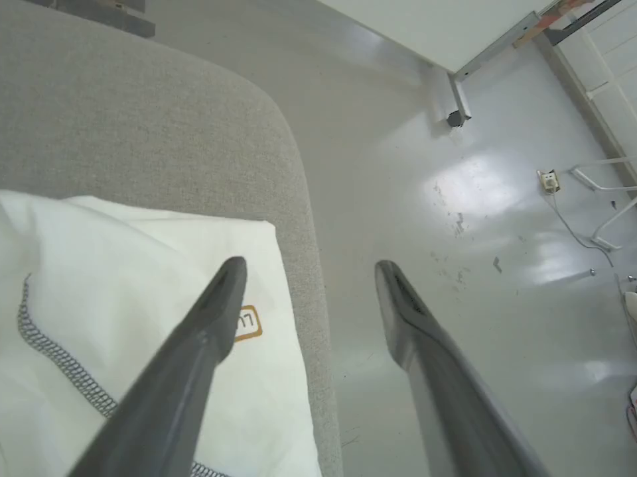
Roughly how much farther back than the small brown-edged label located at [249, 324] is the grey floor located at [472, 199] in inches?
~38.8 inches
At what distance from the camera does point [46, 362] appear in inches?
~5.1 inches
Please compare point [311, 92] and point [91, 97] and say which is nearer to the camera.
Point [91, 97]
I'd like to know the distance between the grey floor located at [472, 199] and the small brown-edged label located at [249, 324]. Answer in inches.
~45.8 inches
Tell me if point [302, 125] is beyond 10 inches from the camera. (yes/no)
Yes
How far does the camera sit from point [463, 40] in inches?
~42.3 inches
